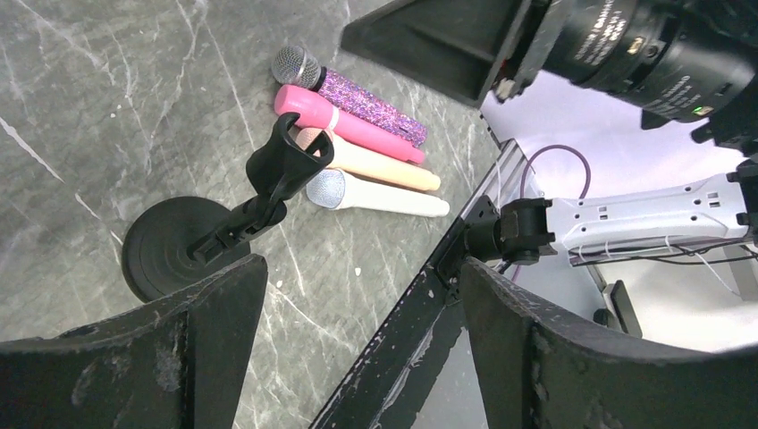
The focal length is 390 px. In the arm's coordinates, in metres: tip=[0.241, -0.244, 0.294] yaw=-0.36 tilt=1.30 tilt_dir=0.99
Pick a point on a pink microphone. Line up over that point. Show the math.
Pink microphone: at (298, 100)
Where the gripper would land: (187, 311)
Error right in the picture ≈ 0.070 m
Error up in the picture ≈ 0.237 m
Picture right, in the arm's axes = (cos(yaw), sin(yaw)) = (cos(-0.36), sin(-0.36)) = (0.936, -0.352)
Picture up, in the arm's axes = (-sin(yaw), cos(yaw)) = (0.352, 0.936)
Move = error right × picture right + error up × picture up = 0.070 × (0.936, -0.352) + 0.237 × (0.352, 0.936) = (0.149, 0.197) m
New position = tip + move = (0.241, -0.244) + (0.149, 0.197) = (0.390, -0.047) m
Distance to move = √(0.149² + 0.197²) = 0.247 m
Lined up to begin with (within 0.02 m)? 0.247 ≥ 0.02, so no
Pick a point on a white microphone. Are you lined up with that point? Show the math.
White microphone: at (338, 191)
Where the gripper would land: (187, 311)
Error right in the picture ≈ 0.128 m
Error up in the picture ≈ 0.139 m
Picture right, in the arm's axes = (cos(yaw), sin(yaw)) = (cos(-0.36), sin(-0.36)) = (0.936, -0.352)
Picture up, in the arm's axes = (-sin(yaw), cos(yaw)) = (0.352, 0.936)
Move = error right × picture right + error up × picture up = 0.128 × (0.936, -0.352) + 0.139 × (0.352, 0.936) = (0.169, 0.085) m
New position = tip + move = (0.241, -0.244) + (0.169, 0.085) = (0.410, -0.159) m
Distance to move = √(0.169² + 0.085²) = 0.189 m
Lined up (within 0.02 m)? 0.189 ≥ 0.02, so no
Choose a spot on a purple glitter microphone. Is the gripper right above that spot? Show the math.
Purple glitter microphone: at (296, 69)
Where the gripper would land: (187, 311)
Error right in the picture ≈ 0.061 m
Error up in the picture ≈ 0.272 m
Picture right, in the arm's axes = (cos(yaw), sin(yaw)) = (cos(-0.36), sin(-0.36)) = (0.936, -0.352)
Picture up, in the arm's axes = (-sin(yaw), cos(yaw)) = (0.352, 0.936)
Move = error right × picture right + error up × picture up = 0.061 × (0.936, -0.352) + 0.272 × (0.352, 0.936) = (0.153, 0.233) m
New position = tip + move = (0.241, -0.244) + (0.153, 0.233) = (0.394, -0.011) m
Distance to move = √(0.153² + 0.233²) = 0.279 m
Lined up (within 0.02 m)? 0.279 ≥ 0.02, so no
